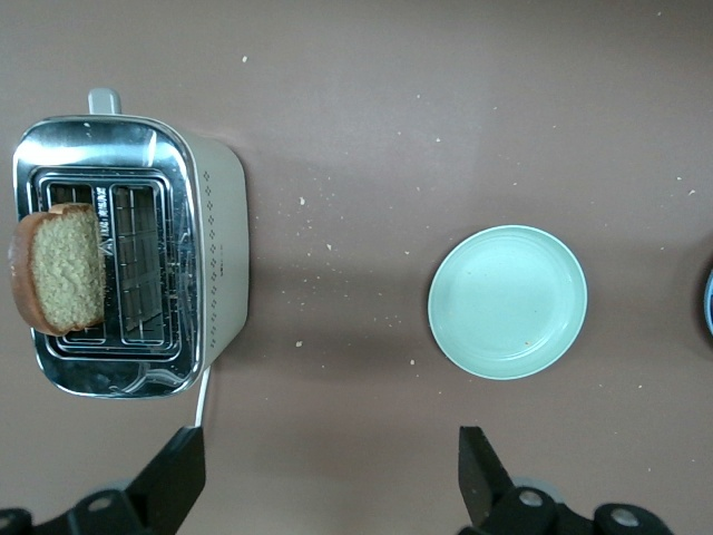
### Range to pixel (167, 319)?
14.8 in

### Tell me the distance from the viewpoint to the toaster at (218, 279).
16.4 in

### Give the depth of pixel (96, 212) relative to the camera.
14.0 in

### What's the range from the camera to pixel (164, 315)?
14.7 in

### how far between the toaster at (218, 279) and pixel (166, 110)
9.6 in

